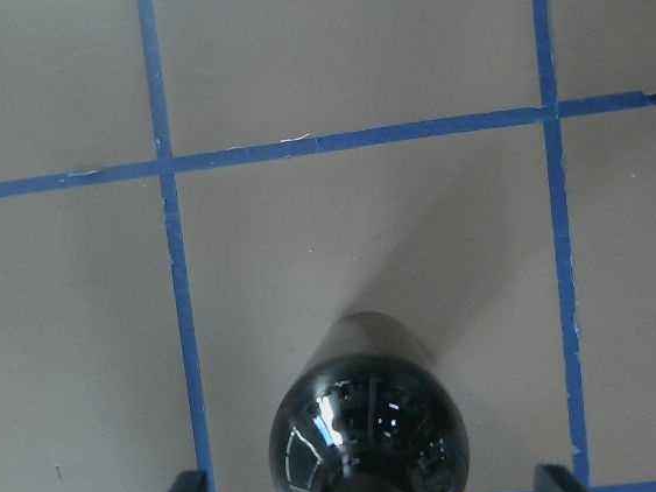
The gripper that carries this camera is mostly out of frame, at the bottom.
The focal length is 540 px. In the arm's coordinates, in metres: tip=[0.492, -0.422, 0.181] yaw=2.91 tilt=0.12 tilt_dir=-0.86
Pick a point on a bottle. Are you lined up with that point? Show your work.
Bottle: pixel (367, 438)
Going straight down, the gripper lands at: (368, 479)
Error right in the picture ≈ -0.001 m
Error up in the picture ≈ 0.008 m
Picture right, in the arm's axes = (cos(yaw), sin(yaw)) = (cos(2.91), sin(2.91)) = (-0.973, 0.230)
Picture up, in the arm's axes = (-sin(yaw), cos(yaw)) = (-0.230, -0.973)
Move = error right × picture right + error up × picture up = -0.001 × (-0.973, 0.230) + 0.008 × (-0.230, -0.973) = (-0.001, -0.008) m
New position = tip + move = (0.492, -0.422) + (-0.001, -0.008) = (0.491, -0.430) m
Distance to move = √((-0.001)² + (-0.008)²) = 0.008 m
Lined up (within 0.02 m)? 0.008 < 0.02, so yes
